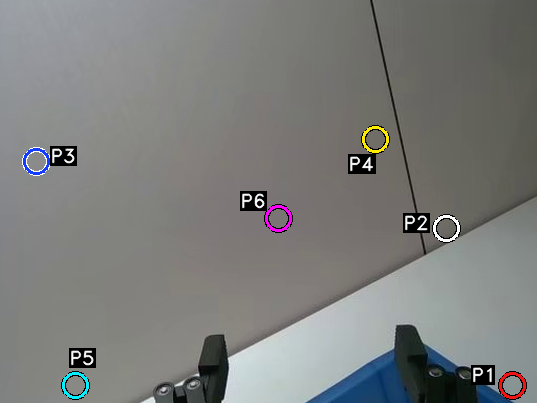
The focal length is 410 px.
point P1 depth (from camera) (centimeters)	40.0
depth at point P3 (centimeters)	47.3
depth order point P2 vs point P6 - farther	point P2
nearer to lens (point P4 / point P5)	point P5
